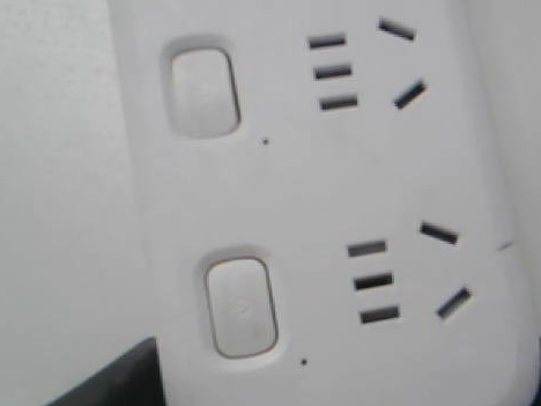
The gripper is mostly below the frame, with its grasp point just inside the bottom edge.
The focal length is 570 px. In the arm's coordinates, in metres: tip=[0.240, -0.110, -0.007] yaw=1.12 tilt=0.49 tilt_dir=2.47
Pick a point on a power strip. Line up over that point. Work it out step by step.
Power strip: pixel (346, 329)
Spot straight below the gripper: (353, 403)
Error right in the image ≈ -0.003 m
Error up in the image ≈ 0.016 m
Image right, in the arm's axes = (cos(yaw), sin(yaw)) = (cos(1.12), sin(1.12)) = (0.436, 0.900)
Image up, in the arm's axes = (-sin(yaw), cos(yaw)) = (-0.900, 0.436)
Move = error right × image right + error up × image up = -0.003 × (0.436, 0.900) + 0.016 × (-0.900, 0.436) = (-0.016, 0.004) m
New position = tip + move = (0.240, -0.110) + (-0.016, 0.004) = (0.224, -0.106) m
Distance to move = √((-0.016)² + 0.004²) = 0.016 m
Lined up to begin with (within 0.02 m)? 0.016 < 0.02, so yes
